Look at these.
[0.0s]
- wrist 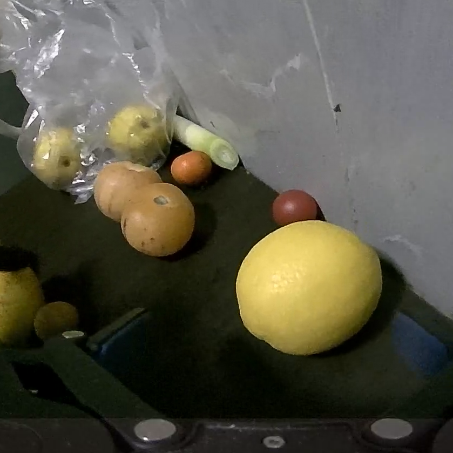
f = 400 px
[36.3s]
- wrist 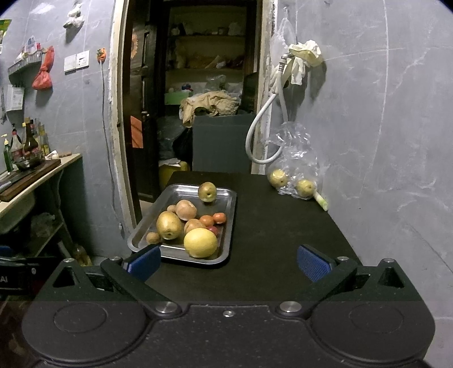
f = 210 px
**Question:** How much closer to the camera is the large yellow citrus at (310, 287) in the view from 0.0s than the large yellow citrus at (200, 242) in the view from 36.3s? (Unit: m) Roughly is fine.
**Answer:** 0.22

